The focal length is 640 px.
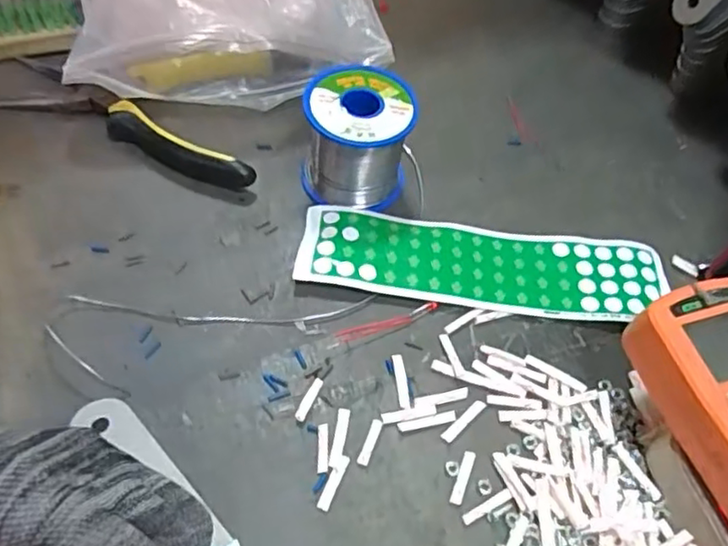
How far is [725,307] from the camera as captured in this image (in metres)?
0.29

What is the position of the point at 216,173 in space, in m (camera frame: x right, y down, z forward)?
(-0.092, -0.062, 0.398)

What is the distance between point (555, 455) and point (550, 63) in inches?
12.88

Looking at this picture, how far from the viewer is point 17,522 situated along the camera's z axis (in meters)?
0.19

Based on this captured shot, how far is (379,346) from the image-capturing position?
1.147ft

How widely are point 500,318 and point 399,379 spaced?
7.3cm

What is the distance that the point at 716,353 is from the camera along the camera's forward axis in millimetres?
279

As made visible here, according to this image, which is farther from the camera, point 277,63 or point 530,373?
point 277,63

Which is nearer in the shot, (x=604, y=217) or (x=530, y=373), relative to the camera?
(x=530, y=373)

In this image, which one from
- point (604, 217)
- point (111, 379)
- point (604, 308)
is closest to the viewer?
point (111, 379)

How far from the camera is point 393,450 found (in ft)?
1.04

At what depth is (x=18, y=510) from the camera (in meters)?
0.19

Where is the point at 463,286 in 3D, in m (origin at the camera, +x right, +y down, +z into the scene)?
(0.058, 0.008, 0.372)

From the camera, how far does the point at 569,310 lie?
37.0cm

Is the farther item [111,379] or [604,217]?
[604,217]

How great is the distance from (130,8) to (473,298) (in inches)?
10.68

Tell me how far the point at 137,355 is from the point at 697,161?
0.40 metres

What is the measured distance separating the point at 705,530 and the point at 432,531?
0.391ft

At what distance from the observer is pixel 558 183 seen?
16.90 inches

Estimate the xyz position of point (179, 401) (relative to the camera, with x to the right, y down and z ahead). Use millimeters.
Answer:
(-93, 65, 322)

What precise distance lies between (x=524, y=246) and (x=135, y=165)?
0.25m

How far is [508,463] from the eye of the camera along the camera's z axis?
0.31 metres

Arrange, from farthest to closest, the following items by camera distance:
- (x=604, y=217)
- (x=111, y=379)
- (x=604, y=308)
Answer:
(x=604, y=217), (x=604, y=308), (x=111, y=379)
